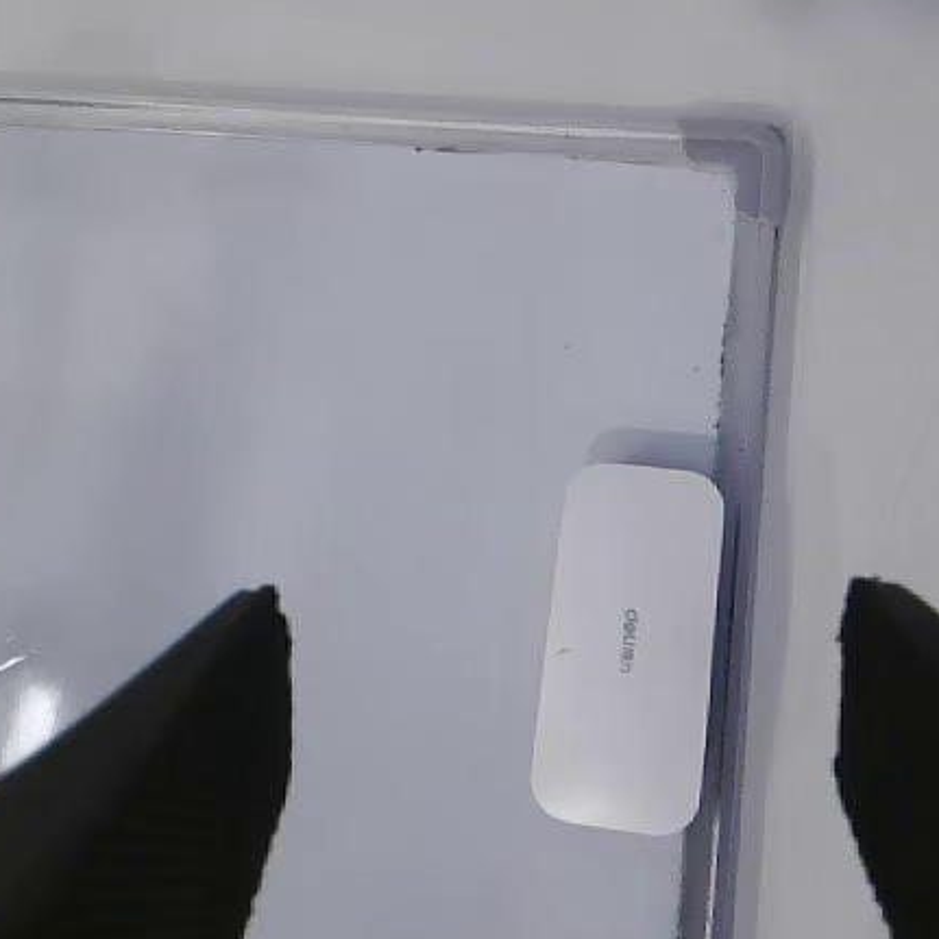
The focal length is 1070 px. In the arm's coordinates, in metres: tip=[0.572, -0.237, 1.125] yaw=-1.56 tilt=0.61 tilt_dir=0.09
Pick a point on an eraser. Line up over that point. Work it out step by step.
Eraser: pixel (628, 648)
Going straight down, the gripper lands at: (585, 636)
Offset right in the picture ≈ 0.015 m
Offset up in the picture ≈ -0.004 m
Picture right, in the arm's axes = (cos(yaw), sin(yaw)) = (cos(-1.56), sin(-1.56)) = (0.011, -1.000)
Picture up, in the arm's axes = (-sin(yaw), cos(yaw)) = (1.000, 0.011)
Move = offset right × picture right + offset up × picture up = 0.015 × (0.011, -1.000) + (-0.004) × (1.000, 0.011) = (-0.004, -0.015) m
Goal = tip + move = (0.572, -0.237) + (-0.004, -0.015) = (0.568, -0.252) m
Distance to move = √((-0.004)² + (-0.015)²) = 0.016 m
Already lined up (within 0.02 m)? 0.016 < 0.02, so yes
